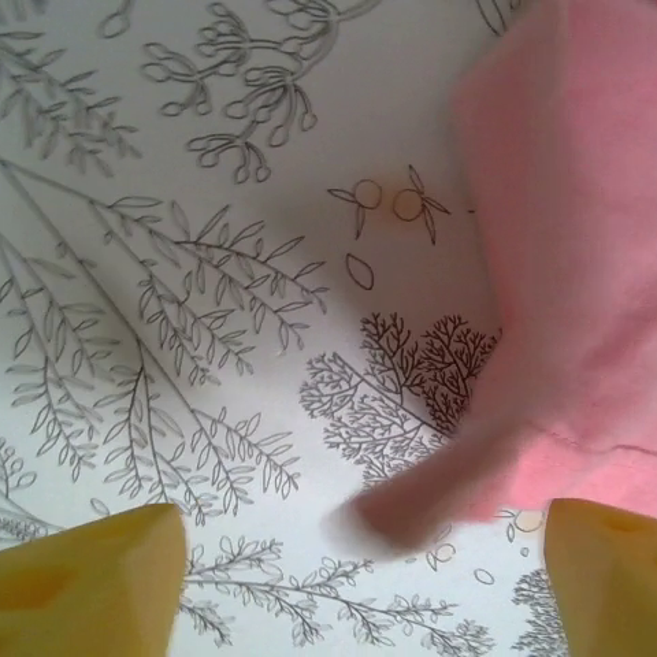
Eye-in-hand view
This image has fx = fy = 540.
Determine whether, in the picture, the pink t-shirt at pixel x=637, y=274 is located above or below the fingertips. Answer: above
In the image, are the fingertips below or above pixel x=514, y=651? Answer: above
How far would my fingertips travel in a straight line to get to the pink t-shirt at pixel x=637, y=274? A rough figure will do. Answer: 3 in
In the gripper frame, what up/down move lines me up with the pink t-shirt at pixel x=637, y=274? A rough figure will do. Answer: 1 in up
